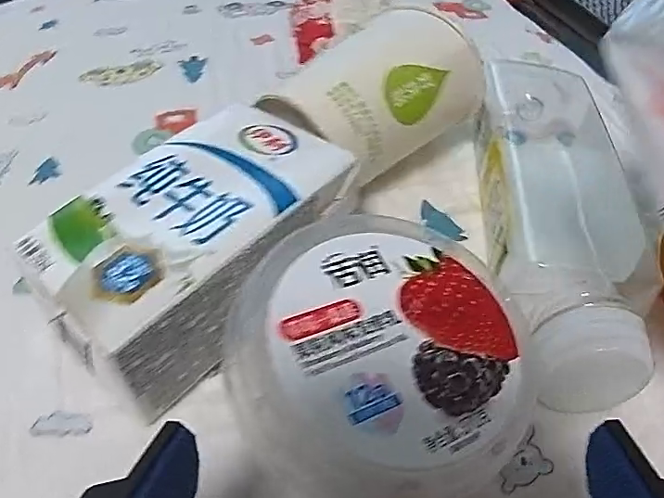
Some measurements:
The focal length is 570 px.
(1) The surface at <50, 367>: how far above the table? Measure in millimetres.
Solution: 0mm
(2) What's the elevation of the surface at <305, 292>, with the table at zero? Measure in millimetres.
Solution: 45mm
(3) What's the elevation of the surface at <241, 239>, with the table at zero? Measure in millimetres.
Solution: 44mm
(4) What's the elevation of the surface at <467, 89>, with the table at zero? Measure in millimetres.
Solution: 43mm
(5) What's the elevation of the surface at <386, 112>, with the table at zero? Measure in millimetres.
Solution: 45mm
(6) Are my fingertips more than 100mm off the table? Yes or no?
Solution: no
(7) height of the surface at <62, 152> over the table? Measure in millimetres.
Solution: 0mm
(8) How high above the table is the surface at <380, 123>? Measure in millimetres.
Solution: 42mm
